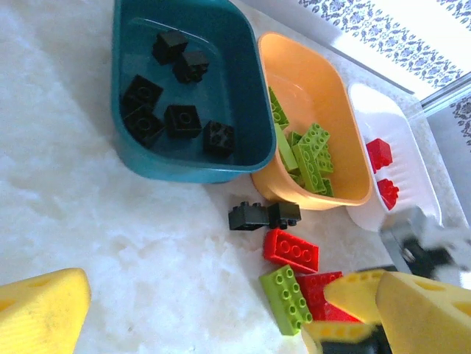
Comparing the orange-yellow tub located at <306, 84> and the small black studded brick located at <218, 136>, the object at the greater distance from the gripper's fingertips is the orange-yellow tub.
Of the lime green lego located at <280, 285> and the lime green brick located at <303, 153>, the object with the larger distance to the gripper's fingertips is the lime green brick.
